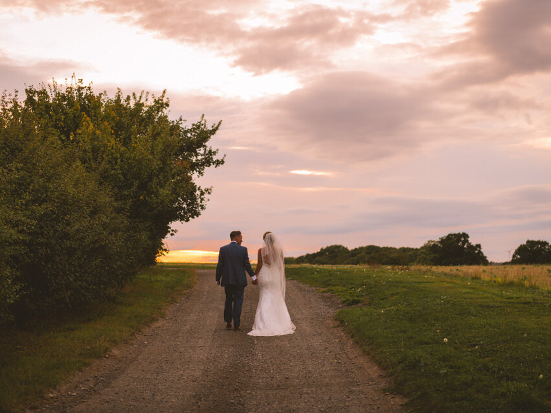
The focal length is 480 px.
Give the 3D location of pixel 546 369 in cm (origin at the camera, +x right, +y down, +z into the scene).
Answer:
(508, 306, 911)

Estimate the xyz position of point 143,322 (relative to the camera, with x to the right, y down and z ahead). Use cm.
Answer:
(-453, 397, 1629)

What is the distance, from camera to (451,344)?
11469 millimetres

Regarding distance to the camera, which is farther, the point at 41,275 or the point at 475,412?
the point at 41,275

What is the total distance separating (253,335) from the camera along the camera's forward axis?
47.3 feet

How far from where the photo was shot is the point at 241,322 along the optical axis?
1680 cm

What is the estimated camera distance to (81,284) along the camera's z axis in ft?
51.7

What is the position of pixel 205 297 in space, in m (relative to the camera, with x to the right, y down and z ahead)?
(-3.44, 4.51, 23.57)

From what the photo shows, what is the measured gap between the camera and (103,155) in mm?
26390

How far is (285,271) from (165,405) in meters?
32.2

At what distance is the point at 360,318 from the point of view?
1573 cm

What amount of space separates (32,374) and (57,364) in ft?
2.60

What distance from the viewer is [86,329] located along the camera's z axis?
47.4ft

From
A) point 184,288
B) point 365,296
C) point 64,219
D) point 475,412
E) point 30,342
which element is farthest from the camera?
point 184,288

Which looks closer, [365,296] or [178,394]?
[178,394]

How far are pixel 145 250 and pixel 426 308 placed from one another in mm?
17443

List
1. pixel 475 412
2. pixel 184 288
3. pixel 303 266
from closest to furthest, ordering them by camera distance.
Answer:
1. pixel 475 412
2. pixel 184 288
3. pixel 303 266

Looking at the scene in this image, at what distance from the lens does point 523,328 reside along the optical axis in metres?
12.1

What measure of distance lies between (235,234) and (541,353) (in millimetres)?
9400

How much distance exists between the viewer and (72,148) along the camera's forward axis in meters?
22.0

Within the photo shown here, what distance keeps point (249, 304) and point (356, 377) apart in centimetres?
1146

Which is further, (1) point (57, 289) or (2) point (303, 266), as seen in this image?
(2) point (303, 266)

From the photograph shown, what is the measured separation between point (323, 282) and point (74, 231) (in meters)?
17.2
